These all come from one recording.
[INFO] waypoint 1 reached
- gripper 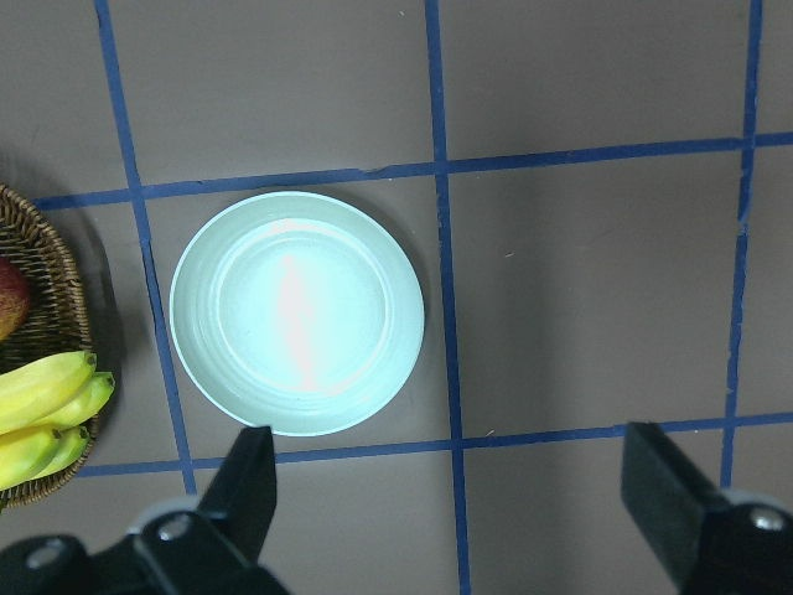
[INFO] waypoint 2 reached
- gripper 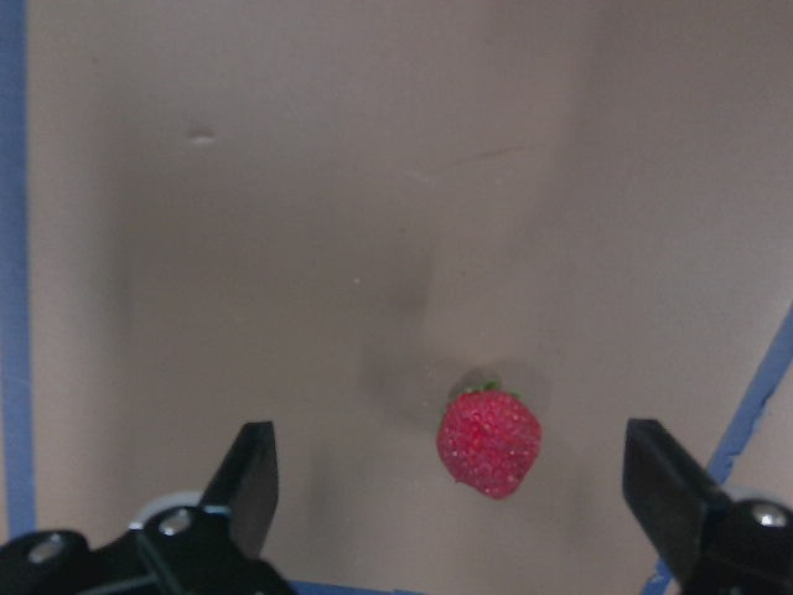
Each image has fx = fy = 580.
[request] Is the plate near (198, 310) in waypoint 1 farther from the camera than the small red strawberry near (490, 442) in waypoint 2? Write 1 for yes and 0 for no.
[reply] 1
